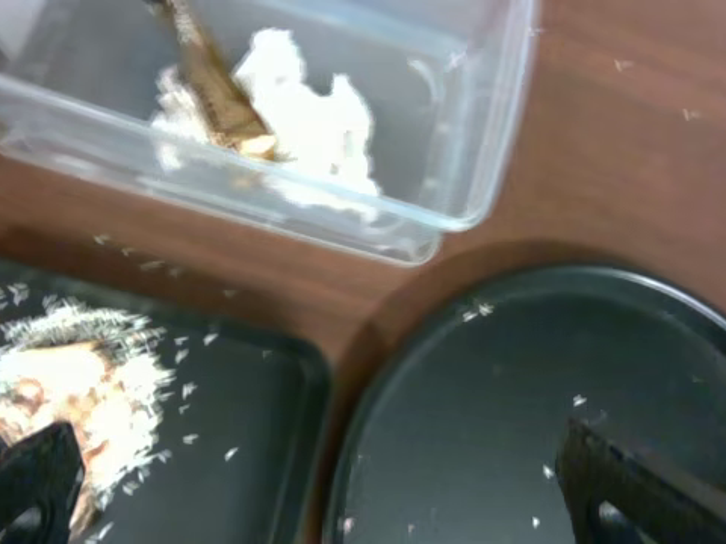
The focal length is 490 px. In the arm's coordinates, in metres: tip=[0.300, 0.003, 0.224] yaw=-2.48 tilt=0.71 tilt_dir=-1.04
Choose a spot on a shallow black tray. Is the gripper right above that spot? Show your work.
Shallow black tray: pixel (279, 408)
Going straight down, the gripper lands at: (280, 410)
Offset right in the image ~ 0.000 m
Offset up in the image ~ 0.001 m
Image right, in the arm's axes = (cos(yaw), sin(yaw)) = (cos(-2.48), sin(-2.48)) = (-0.789, -0.614)
Image up, in the arm's axes = (-sin(yaw), cos(yaw)) = (0.614, -0.789)
Move = offset right * image right + offset up * image up = 0.000 * (-0.789, -0.614) + 0.001 * (0.614, -0.789) = (0.001, -0.001) m
Target = tip + move = (0.300, 0.003) + (0.001, -0.001) = (0.301, 0.002) m
Distance to move = sqrt(0.001**2 + (-0.001)**2) = 0.001 m
Lined up (within 0.02 m)? 0.001 < 0.02, so yes
